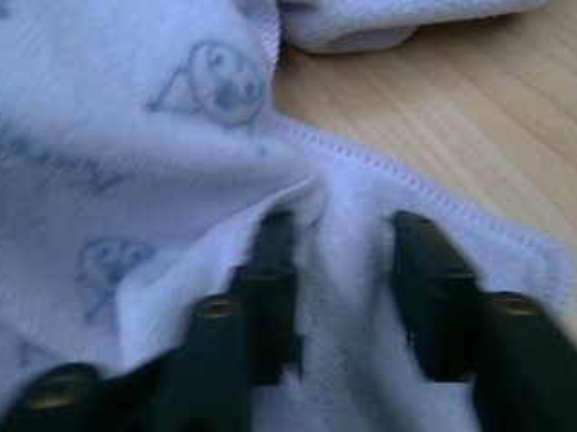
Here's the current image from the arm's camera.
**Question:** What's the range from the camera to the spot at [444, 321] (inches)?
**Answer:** 3

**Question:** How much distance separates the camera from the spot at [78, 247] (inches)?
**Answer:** 4

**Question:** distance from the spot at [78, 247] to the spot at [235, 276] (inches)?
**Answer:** 2

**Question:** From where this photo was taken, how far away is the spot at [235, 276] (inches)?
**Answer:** 3

